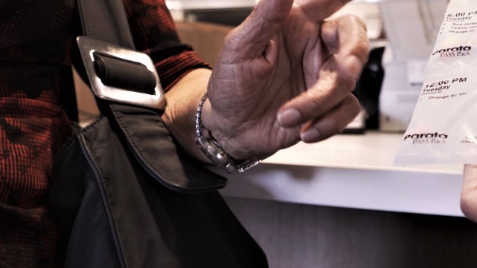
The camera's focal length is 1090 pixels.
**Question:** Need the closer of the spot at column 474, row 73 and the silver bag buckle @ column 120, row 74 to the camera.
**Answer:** spot at column 474, row 73

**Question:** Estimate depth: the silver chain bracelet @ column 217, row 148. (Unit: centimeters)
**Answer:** 89.2

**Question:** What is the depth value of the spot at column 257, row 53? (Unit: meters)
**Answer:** 0.831

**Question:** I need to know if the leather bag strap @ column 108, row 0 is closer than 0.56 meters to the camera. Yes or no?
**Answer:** No.

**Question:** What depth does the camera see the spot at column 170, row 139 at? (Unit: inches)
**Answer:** 35.8

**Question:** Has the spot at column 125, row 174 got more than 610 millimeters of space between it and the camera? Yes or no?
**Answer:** Yes.

